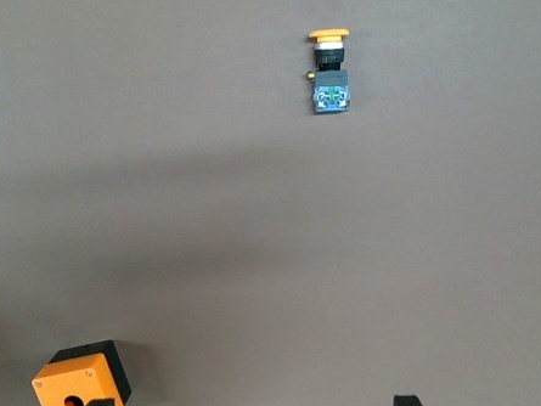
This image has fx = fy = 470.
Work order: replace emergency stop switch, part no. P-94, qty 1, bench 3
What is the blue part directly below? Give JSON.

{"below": "dark grey and black section"}

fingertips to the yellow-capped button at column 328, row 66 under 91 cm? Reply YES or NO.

YES

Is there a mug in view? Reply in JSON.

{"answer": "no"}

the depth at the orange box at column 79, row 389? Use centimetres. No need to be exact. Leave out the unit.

51

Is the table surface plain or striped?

Plain, with soft shadows

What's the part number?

P-94

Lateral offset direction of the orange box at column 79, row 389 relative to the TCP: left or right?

left

